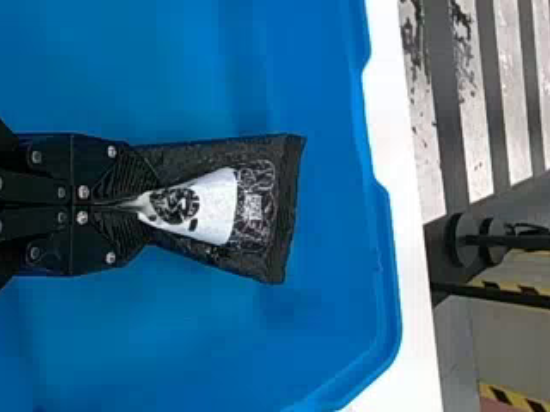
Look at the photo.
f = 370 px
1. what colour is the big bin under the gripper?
the bin is bright blue.
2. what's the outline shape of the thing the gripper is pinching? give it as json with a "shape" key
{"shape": "trapezoid, wider at the end away from the gripper"}
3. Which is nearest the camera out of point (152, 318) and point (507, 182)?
point (152, 318)
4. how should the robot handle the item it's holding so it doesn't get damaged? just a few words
grip gently, don't crush or tear it
